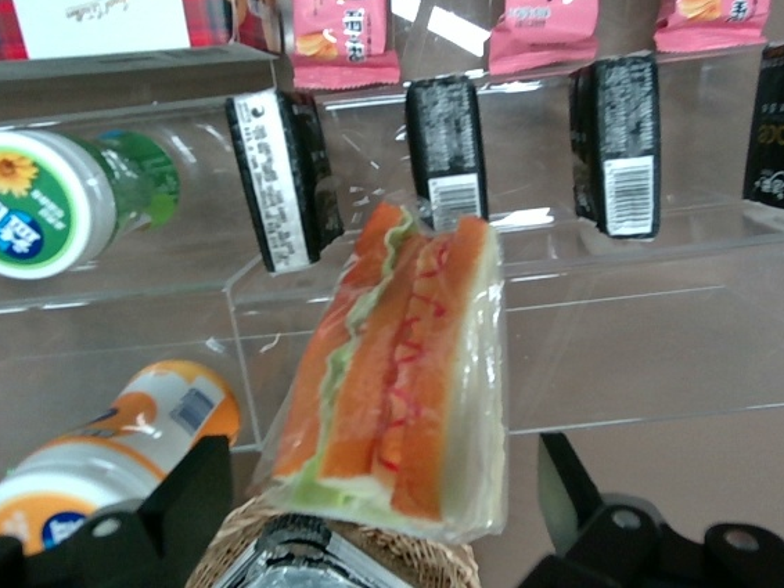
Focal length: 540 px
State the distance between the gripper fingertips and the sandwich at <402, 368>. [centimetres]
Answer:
2.6 centimeters
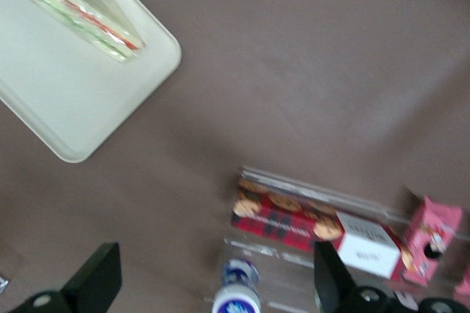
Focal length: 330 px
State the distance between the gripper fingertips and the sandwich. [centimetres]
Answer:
43.1 centimeters
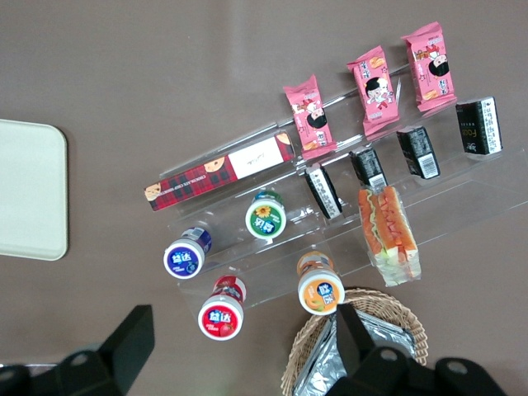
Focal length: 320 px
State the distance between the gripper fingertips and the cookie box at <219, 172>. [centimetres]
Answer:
34.1 centimeters
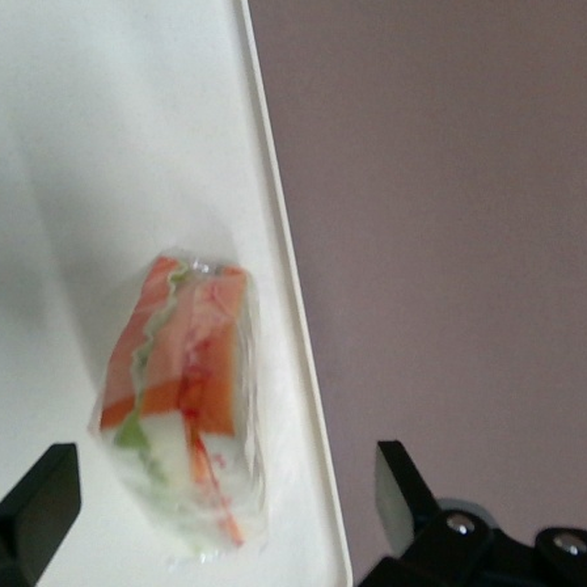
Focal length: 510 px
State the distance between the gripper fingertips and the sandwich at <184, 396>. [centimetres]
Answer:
2.2 centimeters
